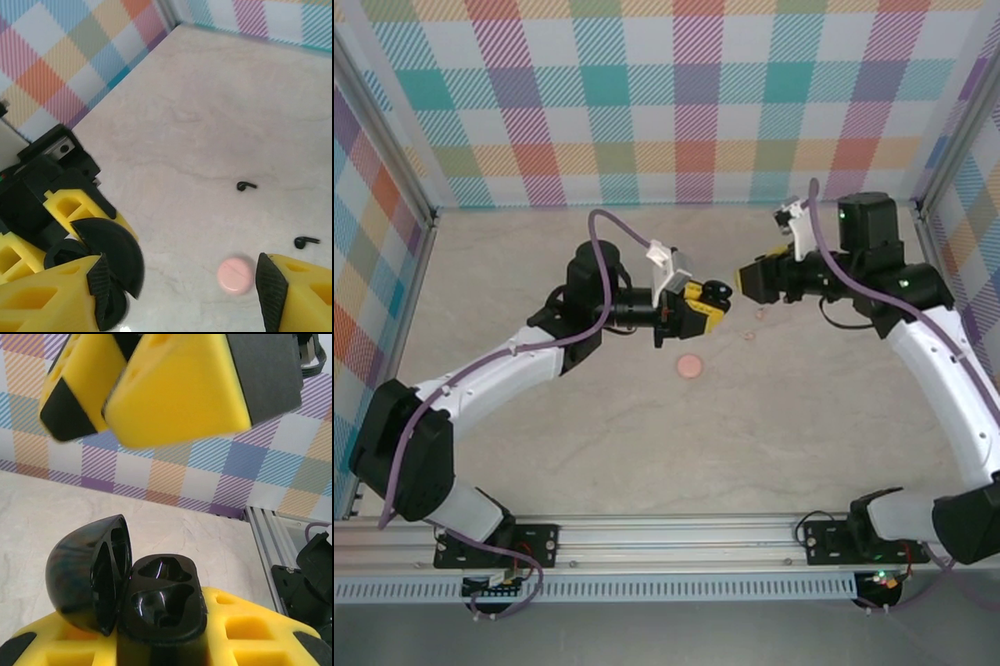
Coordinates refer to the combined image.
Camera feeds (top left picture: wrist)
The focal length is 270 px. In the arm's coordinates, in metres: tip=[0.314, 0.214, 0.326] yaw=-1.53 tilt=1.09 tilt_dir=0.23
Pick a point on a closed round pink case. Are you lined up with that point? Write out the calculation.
Closed round pink case: pixel (236, 274)
Where the gripper would land if lowered vertically: (271, 327)
Gap right in the picture ≈ -0.031 m
Gap up in the picture ≈ 0.062 m
Picture right, in the arm's axes = (cos(yaw), sin(yaw)) = (cos(-1.53), sin(-1.53)) = (0.041, -0.999)
Picture up, in the arm's axes = (-sin(yaw), cos(yaw)) = (0.999, 0.041)
Move = gap right × picture right + gap up × picture up = -0.031 × (0.041, -0.999) + 0.062 × (0.999, 0.041) = (0.061, 0.034) m
Goal = tip + move = (0.314, 0.214) + (0.061, 0.034) = (0.375, 0.248) m
Distance to move = √(0.061² + 0.034²) = 0.070 m
Lined up (within 0.02 m)? 0.070 ≥ 0.02, so no
